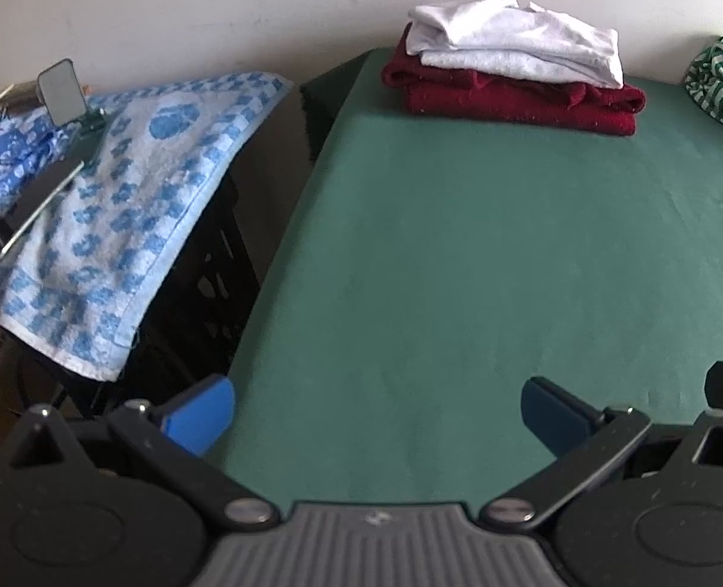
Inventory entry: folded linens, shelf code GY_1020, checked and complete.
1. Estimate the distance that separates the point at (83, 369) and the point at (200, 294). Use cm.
37.4 cm.
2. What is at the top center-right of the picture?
A stack of folded cloths
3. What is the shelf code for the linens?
GY_1020
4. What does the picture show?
A gripper faces a green-covered surface with folded white and dark red cloths at the back, beside a blue and white patterned towel draped on the left.
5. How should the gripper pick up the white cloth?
Pinch it gently, keeping it folded
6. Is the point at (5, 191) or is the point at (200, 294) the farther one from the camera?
The point at (200, 294).
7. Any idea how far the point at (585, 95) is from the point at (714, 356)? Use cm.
28.3 cm.
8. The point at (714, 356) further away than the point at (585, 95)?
No.
